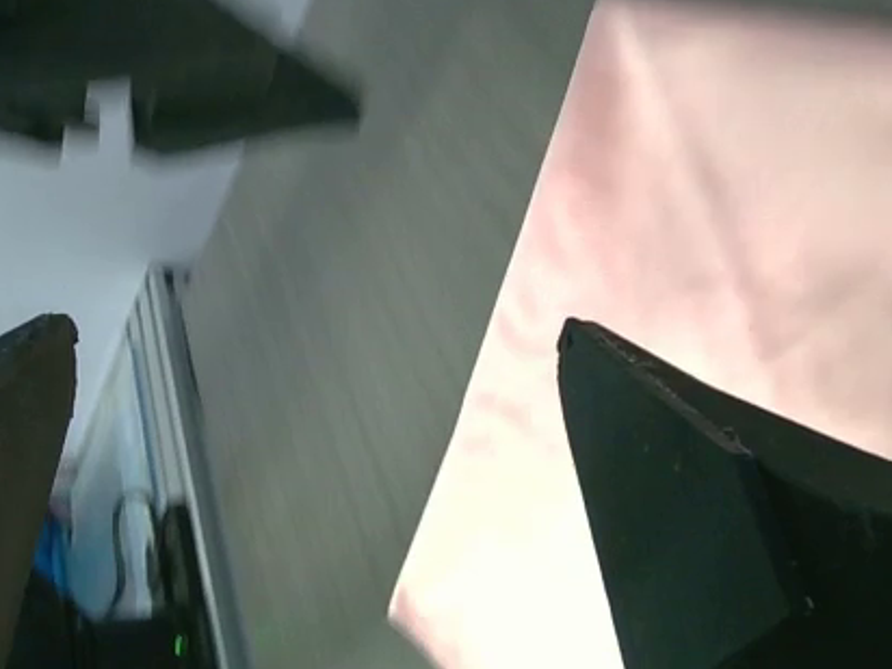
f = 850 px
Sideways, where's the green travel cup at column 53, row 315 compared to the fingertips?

I don't see a green travel cup.

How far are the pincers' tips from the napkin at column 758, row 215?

13.8 centimeters

